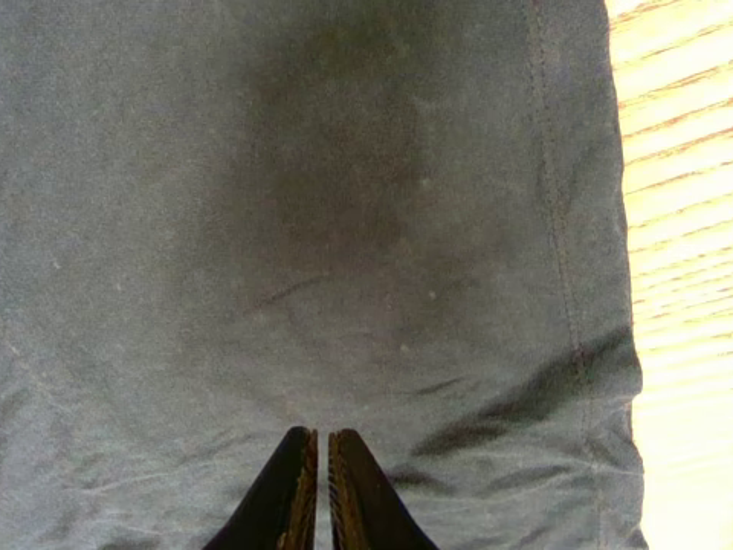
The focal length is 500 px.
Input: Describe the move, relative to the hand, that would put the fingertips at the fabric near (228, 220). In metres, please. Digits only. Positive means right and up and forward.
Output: (-0.031, +0.019, +0.083)
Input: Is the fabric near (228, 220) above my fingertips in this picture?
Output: yes
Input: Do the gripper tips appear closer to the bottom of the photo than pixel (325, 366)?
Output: yes
